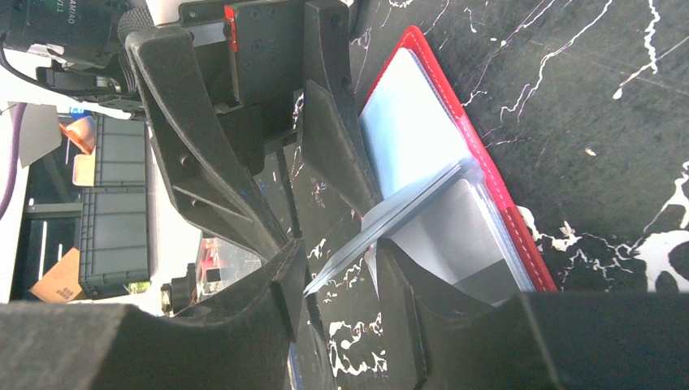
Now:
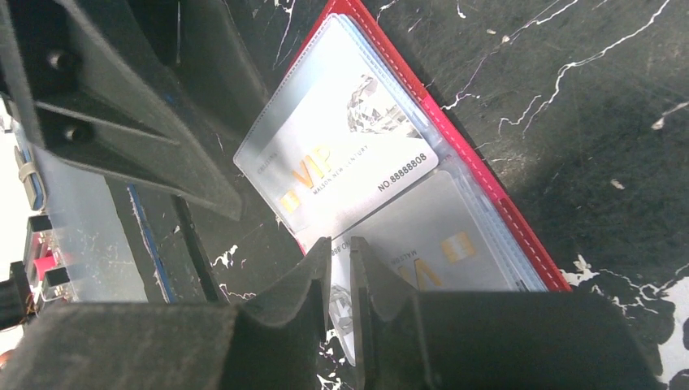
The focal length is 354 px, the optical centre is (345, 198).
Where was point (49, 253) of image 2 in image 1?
[211, 258]
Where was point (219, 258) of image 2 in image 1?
[313, 251]
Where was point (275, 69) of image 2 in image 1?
[356, 92]
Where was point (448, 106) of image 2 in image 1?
[465, 103]
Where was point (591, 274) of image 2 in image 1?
[575, 238]
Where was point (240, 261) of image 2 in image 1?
[326, 251]
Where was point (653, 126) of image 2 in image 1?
[614, 96]
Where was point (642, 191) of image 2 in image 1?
[610, 155]
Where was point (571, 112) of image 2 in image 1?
[552, 94]
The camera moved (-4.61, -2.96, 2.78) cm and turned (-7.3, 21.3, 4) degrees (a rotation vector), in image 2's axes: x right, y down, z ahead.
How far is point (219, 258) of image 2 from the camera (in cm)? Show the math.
Match in image 1: (313, 251)
Lens distortion: small
Corrected for the turn = (313, 251) rotated by (7.3, -21.3, -4) degrees = (173, 216)
Disparity in x = 173 − 219 = -46 px
Pixels from centre = 173 − 345 = -172 px
Depth = (focal length × move right − pixels from centre × move ahead) ÷ disparity = (354 × (-4.61) − (-172) × 2.78) ÷ (-46) = (-1631.94 − (-478.16)) ÷ (-46) = -1153.78 ÷ (-46) = 25.1 cm
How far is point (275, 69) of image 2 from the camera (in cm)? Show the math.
Match in image 1: (356, 92)
Lens distortion: small
Corrected for the turn = (356, 92) rotated by (7.3, -21.3, -4) degrees = (206, 35)
Disparity in x = 206 − 275 = -69 px
Pixels from centre = 206 − 345 = -139 px
Depth = (focal length × move right − pixels from centre × move ahead) ÷ disparity = (354 × (-4.61) − (-139) × 2.78) ÷ (-69) = (-1631.94 − (-386.42)) ÷ (-69) = -1245.52 ÷ (-69) = 18.1 cm
